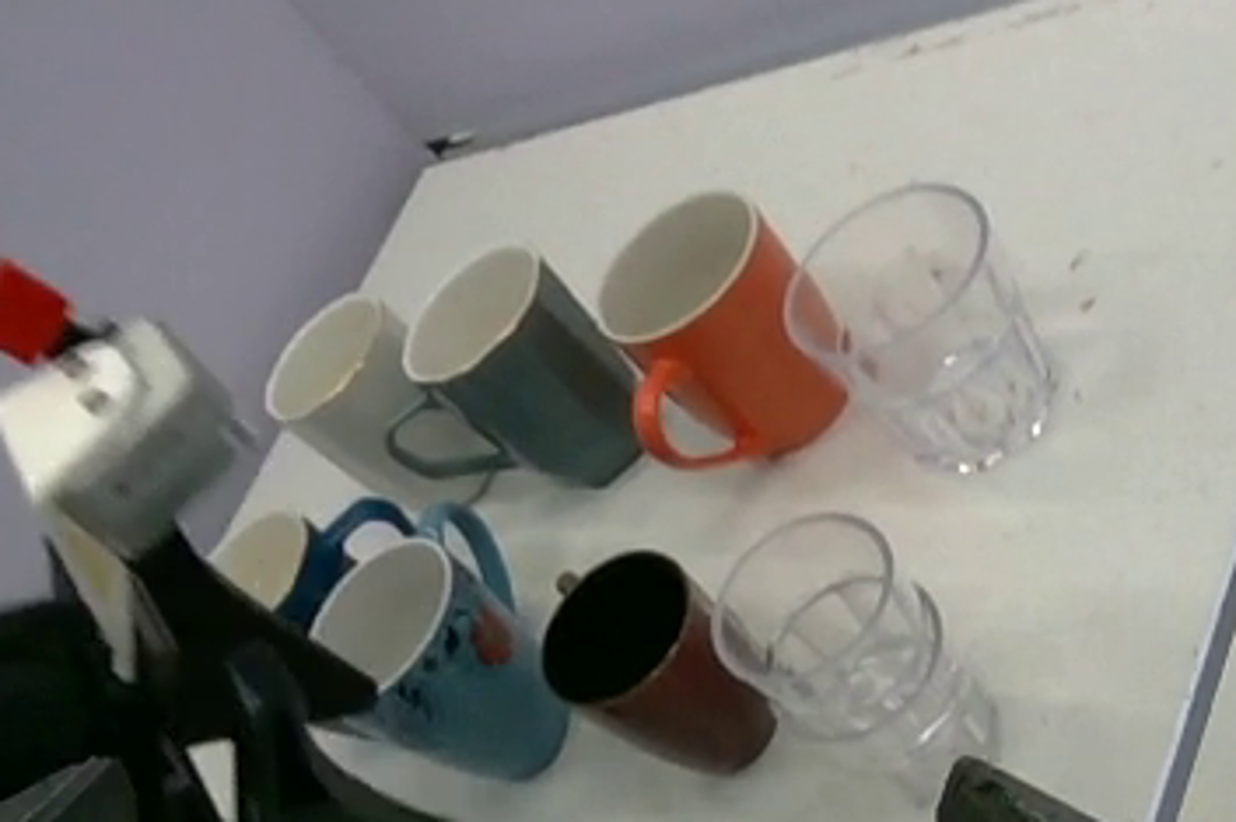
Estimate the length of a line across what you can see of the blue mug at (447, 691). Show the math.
Physical size ~ 10.5 cm
Opposite edges: (387, 551), (483, 773)
Apparent size = sqrt((483 - 387)**2 + (773 - 551)**2) = 242 px
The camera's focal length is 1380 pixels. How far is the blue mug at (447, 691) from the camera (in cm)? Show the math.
Depth = focal length * physical size / apparent size = 1380 * 10.5 / 242 = 59.9 cm
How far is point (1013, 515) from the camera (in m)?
0.530
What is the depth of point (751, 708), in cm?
52.6
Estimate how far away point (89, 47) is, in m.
0.888
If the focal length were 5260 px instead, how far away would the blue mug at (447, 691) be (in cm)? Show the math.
Depth = focal length * physical size / apparent size = 5260 * 10.5 / 242 = 228.2 cm
